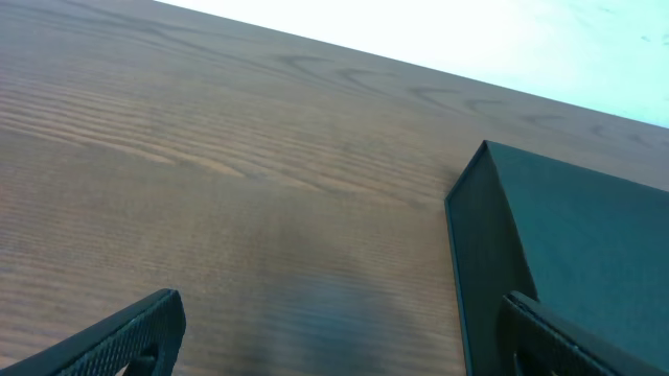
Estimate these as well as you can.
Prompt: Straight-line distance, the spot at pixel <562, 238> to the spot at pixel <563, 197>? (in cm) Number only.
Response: 4.9

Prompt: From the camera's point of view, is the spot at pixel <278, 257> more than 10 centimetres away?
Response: yes

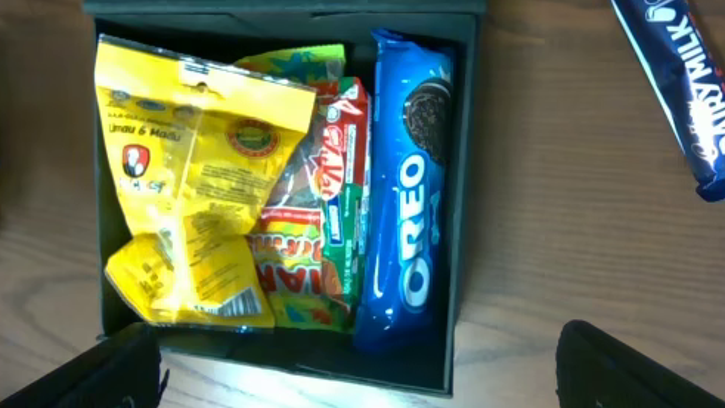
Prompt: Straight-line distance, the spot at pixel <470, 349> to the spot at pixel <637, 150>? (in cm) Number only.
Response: 15.7

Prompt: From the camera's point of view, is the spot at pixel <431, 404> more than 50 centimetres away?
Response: no

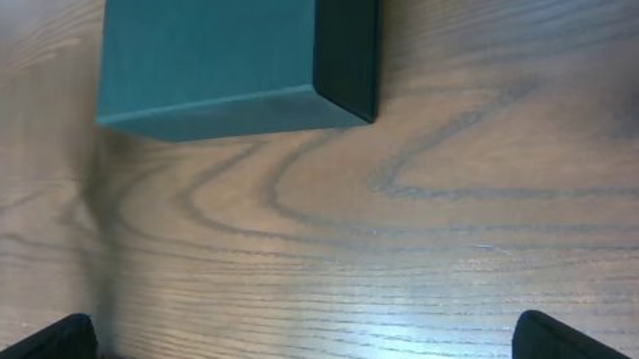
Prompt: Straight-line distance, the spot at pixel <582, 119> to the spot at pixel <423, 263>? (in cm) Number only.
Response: 11.8

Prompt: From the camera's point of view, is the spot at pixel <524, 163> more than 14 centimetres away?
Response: yes

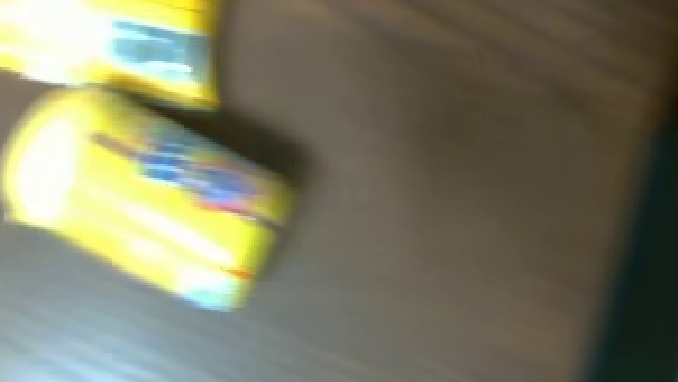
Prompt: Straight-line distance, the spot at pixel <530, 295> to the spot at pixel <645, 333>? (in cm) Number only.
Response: 5.4

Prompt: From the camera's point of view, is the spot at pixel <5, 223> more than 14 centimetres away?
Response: yes

